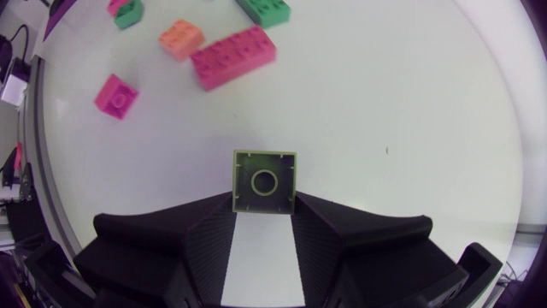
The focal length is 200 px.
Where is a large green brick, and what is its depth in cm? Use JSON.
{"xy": [265, 169], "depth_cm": 9.9}
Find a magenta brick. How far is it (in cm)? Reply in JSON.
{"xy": [244, 51], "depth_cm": 13.4}
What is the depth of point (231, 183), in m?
0.139
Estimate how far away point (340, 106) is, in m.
0.150
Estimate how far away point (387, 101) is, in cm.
15.2
